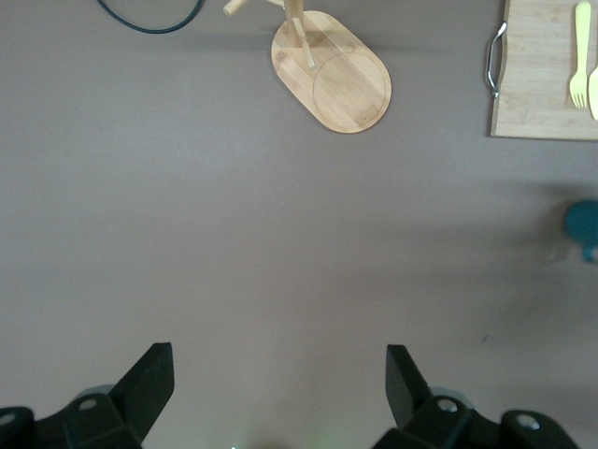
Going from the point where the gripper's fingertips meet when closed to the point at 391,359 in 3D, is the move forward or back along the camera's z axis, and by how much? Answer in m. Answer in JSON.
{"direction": "back", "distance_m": 0.023}

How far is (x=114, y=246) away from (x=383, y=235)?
480mm

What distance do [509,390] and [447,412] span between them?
2.328ft

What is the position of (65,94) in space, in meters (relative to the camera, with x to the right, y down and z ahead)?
(-0.403, -0.228, 0.613)

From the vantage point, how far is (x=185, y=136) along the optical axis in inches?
24.36

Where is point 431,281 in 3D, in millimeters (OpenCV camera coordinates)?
(230, 94, 644)

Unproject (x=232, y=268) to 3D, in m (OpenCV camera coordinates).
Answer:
(-0.125, 0.072, 0.649)

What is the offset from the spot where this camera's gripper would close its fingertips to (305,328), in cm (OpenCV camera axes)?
(1.6, 12.1, 49.7)

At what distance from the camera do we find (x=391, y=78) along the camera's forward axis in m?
0.599

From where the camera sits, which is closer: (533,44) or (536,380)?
(533,44)

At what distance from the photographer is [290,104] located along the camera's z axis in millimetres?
608

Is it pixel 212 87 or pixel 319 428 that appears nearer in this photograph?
pixel 212 87

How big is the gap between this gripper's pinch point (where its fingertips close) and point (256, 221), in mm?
483

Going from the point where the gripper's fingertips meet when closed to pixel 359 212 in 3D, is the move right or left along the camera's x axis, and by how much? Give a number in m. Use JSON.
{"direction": "right", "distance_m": 0.110}

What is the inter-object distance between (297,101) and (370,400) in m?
0.558

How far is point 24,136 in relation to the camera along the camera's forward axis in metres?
0.624

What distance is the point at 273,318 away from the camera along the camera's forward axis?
66.0 centimetres

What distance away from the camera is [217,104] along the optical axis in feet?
2.004

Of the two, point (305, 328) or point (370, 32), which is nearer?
point (370, 32)

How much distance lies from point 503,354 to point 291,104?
1.934ft

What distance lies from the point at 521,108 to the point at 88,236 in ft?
2.539

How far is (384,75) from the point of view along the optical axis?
58.9 cm

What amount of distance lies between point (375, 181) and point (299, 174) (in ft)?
0.429

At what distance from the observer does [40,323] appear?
0.670 metres

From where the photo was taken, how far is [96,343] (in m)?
0.673
